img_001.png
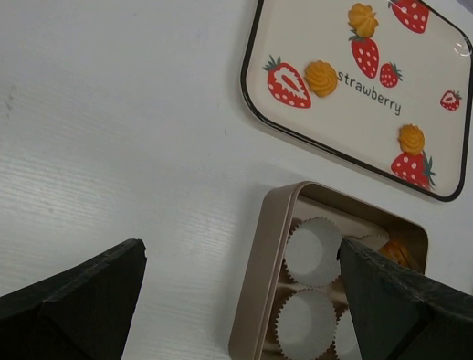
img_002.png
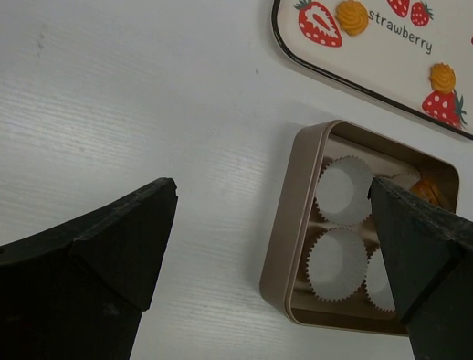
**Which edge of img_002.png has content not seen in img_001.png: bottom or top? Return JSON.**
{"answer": "bottom"}

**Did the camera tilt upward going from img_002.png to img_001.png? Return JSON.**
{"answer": "yes"}

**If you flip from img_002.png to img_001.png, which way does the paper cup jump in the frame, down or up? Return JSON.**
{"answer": "down"}

